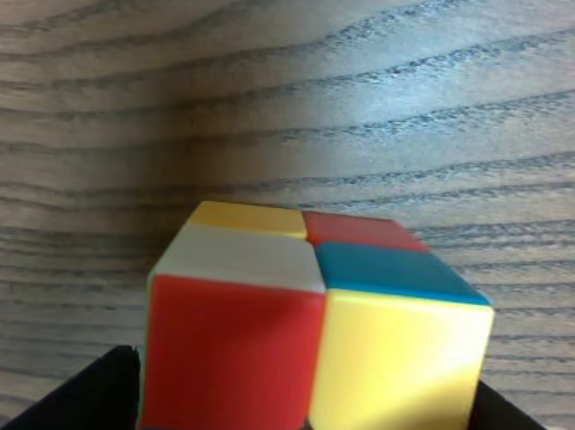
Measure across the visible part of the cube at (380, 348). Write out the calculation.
Real span: about 2.4 cm
Edges: (320, 341), (479, 361)
Span in pixels = sqrt((479 - 320)^2 + (361 - 341)^2) = 160 px
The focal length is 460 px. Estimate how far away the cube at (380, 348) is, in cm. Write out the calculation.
Depth = focal length * real span / span in pixels = 460 * 2.4 / 160 = 6.9 cm
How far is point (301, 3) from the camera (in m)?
0.11
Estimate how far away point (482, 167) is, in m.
0.12
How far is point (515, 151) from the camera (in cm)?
11.4
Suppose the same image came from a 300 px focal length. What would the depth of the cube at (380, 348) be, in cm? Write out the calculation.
Depth = focal length * real span / span in pixels = 300 * 2.4 / 160 = 4.5 cm
